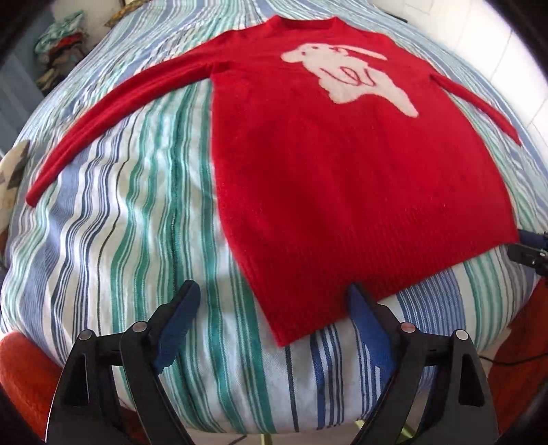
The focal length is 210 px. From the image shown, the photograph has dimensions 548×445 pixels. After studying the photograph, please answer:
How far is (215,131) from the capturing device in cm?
16.5

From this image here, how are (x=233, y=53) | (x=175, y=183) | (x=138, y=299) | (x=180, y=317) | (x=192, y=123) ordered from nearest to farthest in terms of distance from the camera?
(x=180, y=317) < (x=138, y=299) < (x=175, y=183) < (x=192, y=123) < (x=233, y=53)

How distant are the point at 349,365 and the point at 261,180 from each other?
13.4 cm

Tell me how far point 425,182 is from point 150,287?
0.745 ft

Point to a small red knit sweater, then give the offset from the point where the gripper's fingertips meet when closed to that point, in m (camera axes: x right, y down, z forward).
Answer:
[325,164], offset (0.042, -0.082, 0.022)

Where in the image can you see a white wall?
(480, 34)

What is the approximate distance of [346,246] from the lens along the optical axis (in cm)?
12.6

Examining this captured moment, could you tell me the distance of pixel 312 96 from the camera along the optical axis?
185 millimetres

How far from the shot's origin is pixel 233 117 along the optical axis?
0.558 ft

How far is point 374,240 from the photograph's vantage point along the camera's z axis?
0.13 m

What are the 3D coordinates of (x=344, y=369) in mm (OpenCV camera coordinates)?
(44, 84, 100)

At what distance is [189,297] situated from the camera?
0.10 meters

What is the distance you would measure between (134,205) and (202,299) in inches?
3.80

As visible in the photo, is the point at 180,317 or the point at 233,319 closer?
the point at 180,317

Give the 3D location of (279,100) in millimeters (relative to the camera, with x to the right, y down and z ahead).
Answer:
(8, -122, 180)

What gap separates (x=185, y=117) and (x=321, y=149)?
137 mm

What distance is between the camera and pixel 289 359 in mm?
104

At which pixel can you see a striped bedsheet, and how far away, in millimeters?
[137, 212], 143 millimeters

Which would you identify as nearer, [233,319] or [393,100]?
[233,319]

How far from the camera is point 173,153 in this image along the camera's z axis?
16.4 cm
